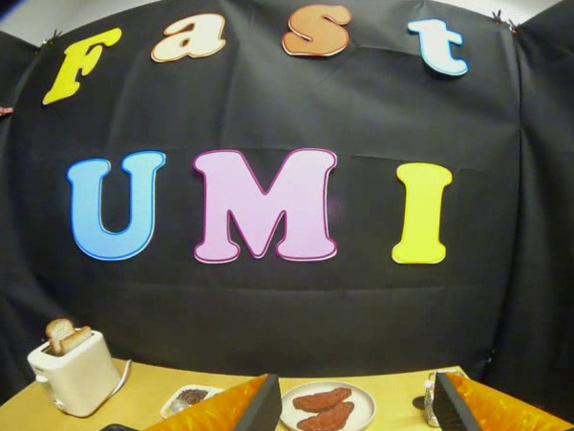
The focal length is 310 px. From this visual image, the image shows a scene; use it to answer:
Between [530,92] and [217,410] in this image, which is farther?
[530,92]

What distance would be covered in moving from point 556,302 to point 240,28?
132.0 cm

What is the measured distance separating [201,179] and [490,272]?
84.7 centimetres

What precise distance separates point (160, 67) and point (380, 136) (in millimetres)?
702

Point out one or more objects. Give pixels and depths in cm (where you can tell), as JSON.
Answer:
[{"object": "small dish", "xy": [189, 398], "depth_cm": 56.1}, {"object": "white plate", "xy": [327, 410], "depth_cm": 51.9}, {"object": "white toaster", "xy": [74, 370]}]

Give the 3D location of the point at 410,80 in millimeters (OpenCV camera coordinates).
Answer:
(328, -465, 789)

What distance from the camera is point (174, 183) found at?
0.775 m

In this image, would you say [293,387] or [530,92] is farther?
[530,92]

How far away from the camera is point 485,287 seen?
2.439 feet

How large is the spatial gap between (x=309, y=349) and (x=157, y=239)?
514 mm

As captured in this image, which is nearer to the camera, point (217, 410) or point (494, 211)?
point (217, 410)

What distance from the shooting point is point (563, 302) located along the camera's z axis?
22.37 inches

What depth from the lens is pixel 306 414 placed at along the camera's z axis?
0.510 meters

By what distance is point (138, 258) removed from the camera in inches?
30.24

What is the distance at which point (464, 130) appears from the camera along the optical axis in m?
0.776

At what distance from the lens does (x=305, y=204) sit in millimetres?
766

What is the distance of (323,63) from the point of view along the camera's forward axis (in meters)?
0.794

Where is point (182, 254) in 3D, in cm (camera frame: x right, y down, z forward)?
(-26.9, 10.5, 76.5)
